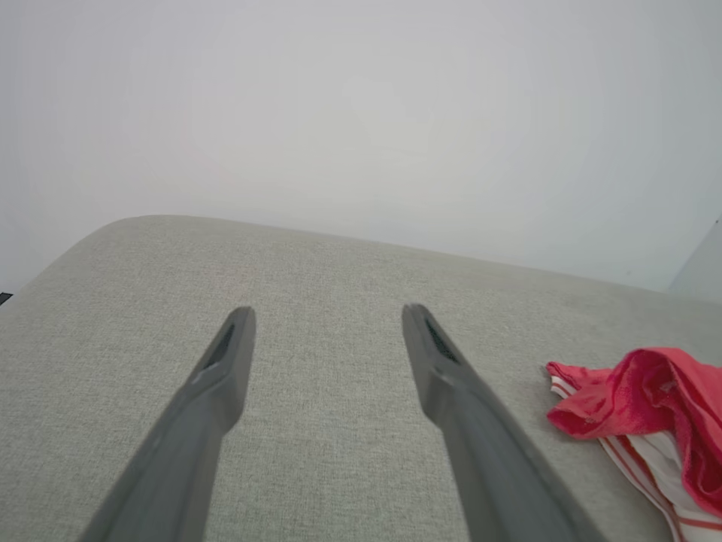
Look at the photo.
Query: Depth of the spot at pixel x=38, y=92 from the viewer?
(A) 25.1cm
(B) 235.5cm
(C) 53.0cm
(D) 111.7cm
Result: C
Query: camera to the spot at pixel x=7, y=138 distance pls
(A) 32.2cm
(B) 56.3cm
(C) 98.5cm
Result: B
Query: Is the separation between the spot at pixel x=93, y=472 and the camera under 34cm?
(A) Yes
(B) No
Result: A
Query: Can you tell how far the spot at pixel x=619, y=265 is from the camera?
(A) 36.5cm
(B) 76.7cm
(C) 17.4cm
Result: B
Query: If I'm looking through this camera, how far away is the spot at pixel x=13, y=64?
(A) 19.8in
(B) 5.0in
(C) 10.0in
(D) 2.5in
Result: A
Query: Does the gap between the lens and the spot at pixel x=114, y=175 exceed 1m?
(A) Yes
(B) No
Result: B
